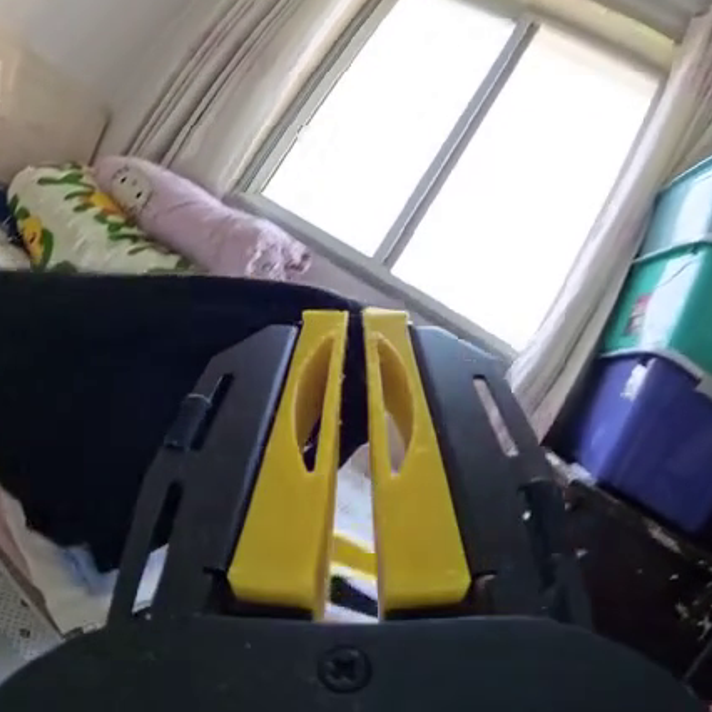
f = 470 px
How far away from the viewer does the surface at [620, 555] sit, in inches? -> It's about 42.1 in away.
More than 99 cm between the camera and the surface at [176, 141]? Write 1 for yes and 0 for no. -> 1
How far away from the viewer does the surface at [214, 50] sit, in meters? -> Maybe 2.016 m.
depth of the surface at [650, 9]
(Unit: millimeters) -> Estimated at 1723 mm.
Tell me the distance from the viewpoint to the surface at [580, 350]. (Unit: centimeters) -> About 154.0 cm.
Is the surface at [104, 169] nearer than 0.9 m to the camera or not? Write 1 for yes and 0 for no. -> 0
